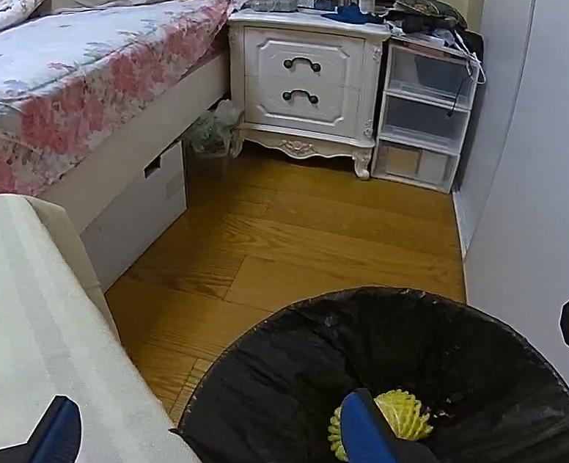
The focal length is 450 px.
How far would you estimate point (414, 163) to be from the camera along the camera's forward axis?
5.275 ft

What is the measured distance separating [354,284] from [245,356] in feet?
3.025

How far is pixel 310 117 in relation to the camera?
1557 millimetres

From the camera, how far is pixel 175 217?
1.342 meters

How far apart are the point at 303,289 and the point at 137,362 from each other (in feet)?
1.493

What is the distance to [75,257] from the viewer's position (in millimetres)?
362

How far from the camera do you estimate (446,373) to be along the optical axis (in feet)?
1.102

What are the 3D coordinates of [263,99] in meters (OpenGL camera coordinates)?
(-0.063, 0.467, -1.545)

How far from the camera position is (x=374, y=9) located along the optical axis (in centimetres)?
144.0

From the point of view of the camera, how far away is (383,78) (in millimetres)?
1471

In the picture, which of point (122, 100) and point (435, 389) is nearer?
point (435, 389)

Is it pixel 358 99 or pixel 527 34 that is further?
pixel 358 99

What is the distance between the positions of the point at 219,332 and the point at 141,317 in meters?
0.195

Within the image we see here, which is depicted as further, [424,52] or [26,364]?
[424,52]

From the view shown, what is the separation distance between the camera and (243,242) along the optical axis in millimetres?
1284

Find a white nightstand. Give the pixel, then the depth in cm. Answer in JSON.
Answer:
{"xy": [305, 81], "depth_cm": 148.5}

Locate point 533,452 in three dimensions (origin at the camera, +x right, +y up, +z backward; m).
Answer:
(0.180, -0.142, -0.250)

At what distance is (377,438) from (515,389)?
0.840ft
